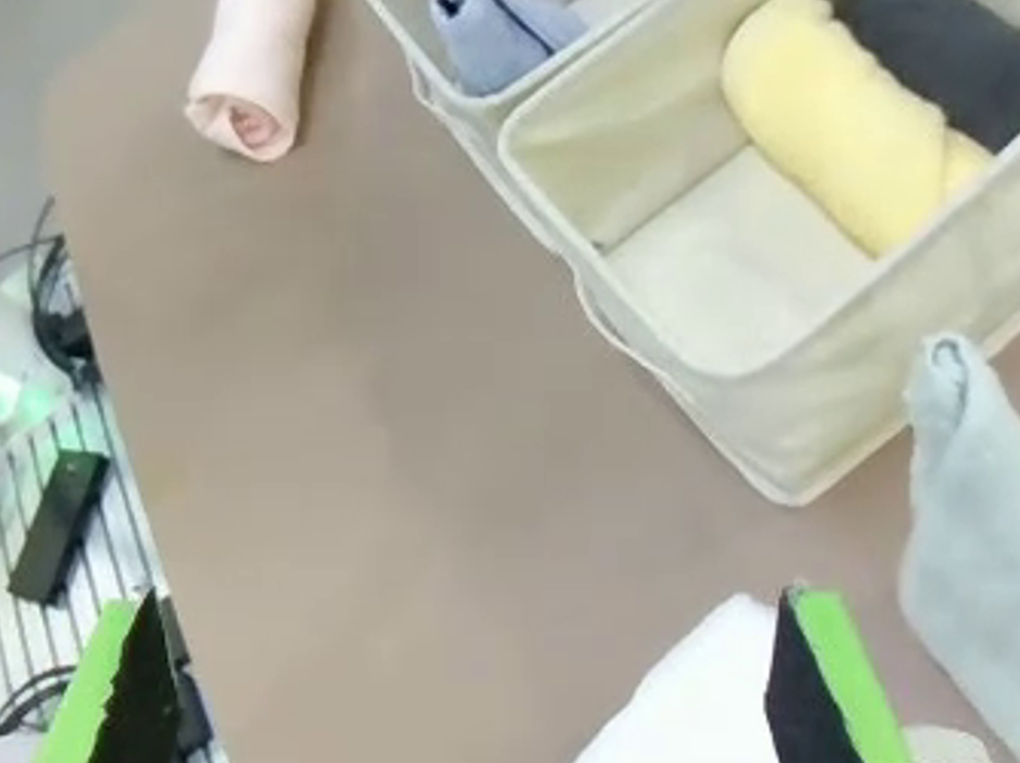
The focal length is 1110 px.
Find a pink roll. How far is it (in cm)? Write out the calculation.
Location: (245, 86)
Edges: (212, 35), (303, 48)
Size in pixels = √((303 - 212)² + (48 - 35)²) = 92 px
Actual size ≈ 7.7 cm
Distance = focal length · actual size / size in pixels = 1110 · 7.7 / 92 = 92.9 cm
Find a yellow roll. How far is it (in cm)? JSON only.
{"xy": [877, 154], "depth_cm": 54.5}
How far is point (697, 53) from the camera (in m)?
0.612
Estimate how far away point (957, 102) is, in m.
0.542
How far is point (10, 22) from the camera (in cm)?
347.8
